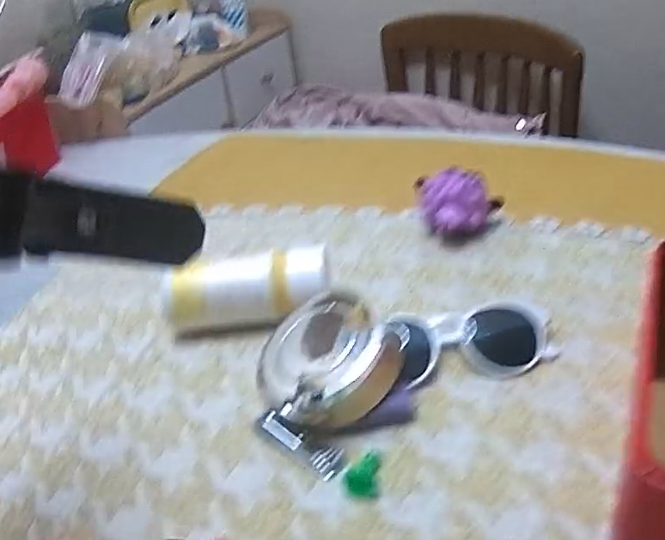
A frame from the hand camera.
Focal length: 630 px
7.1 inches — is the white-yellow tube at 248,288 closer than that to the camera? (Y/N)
N

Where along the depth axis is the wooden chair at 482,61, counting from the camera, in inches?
47.1 inches

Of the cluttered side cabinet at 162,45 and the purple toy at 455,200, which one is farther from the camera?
the cluttered side cabinet

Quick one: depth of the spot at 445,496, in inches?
10.9 inches

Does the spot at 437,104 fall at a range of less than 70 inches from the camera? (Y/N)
Y

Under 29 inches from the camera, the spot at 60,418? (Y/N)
Y

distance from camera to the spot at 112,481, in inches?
12.5 inches

